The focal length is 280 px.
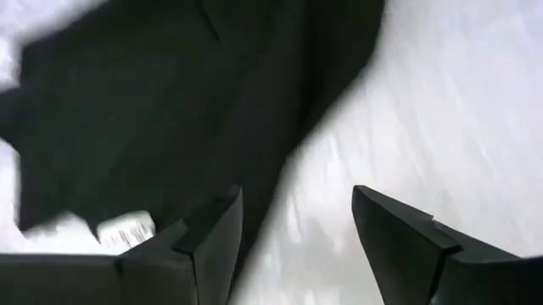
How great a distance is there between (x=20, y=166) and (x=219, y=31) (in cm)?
23.2

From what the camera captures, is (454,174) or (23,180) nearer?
(454,174)

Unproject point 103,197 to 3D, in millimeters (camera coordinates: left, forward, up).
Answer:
(143, 229, -36)

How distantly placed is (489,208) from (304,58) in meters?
0.155

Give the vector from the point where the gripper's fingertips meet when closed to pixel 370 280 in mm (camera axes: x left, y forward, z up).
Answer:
(-48, 55, -56)

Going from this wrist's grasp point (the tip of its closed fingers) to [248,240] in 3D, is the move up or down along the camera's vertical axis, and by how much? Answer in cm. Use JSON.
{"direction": "down", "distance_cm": 4.1}

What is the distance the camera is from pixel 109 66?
26.1cm

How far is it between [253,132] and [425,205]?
0.410ft

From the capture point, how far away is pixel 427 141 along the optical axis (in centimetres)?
17.6

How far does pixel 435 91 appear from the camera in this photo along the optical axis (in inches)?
7.22

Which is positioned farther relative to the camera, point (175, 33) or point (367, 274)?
point (175, 33)

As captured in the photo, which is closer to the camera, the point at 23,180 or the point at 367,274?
the point at 367,274

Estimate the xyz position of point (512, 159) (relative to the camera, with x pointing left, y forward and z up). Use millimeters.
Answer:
(-140, 159, -3)

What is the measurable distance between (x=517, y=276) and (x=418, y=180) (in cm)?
14.0

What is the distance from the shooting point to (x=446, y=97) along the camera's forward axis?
180mm

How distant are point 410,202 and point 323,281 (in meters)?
0.073

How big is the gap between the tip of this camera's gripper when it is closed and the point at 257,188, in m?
0.091

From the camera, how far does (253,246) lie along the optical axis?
0.190 m

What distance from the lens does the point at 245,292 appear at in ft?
0.602

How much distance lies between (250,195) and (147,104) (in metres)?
0.126

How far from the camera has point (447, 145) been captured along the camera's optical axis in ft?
0.565

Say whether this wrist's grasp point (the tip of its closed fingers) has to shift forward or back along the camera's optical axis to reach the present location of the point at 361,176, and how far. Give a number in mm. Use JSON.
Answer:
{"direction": "forward", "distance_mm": 73}

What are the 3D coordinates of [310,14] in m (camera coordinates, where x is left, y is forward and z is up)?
(-0.029, 0.216, 0.111)

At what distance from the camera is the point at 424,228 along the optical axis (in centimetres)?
6.9

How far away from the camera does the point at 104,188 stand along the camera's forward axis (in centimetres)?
23.0
